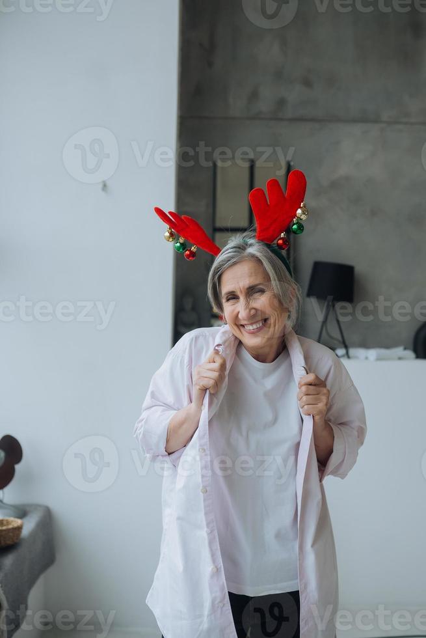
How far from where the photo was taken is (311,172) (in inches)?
164

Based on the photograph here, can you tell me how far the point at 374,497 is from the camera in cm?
331

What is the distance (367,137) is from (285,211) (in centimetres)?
279

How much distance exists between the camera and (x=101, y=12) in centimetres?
300

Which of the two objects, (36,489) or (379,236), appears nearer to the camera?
(36,489)

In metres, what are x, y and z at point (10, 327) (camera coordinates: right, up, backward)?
(-1.05, -0.04, -2.99)

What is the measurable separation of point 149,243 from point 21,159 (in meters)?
0.79

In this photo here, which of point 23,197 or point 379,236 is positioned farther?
point 379,236

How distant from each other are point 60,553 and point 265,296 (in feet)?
6.89

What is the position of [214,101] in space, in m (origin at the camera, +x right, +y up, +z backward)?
(0.01, 1.55, -4.13)

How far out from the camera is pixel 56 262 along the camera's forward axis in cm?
300

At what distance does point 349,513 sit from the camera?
10.8ft

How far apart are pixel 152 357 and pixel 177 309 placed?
3.51 feet

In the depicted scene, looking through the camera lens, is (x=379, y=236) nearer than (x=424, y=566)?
No

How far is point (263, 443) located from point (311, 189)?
2.88 m

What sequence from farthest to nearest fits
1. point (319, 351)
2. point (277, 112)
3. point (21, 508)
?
point (277, 112)
point (21, 508)
point (319, 351)

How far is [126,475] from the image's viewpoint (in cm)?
300

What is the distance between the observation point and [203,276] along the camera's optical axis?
4098 millimetres

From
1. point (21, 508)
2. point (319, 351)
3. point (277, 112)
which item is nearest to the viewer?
point (319, 351)

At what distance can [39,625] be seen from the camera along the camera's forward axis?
9.71ft

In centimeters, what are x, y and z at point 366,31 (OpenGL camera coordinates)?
(111, 207, -417)

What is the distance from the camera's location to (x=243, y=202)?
411 cm

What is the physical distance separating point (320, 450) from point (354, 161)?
301 cm
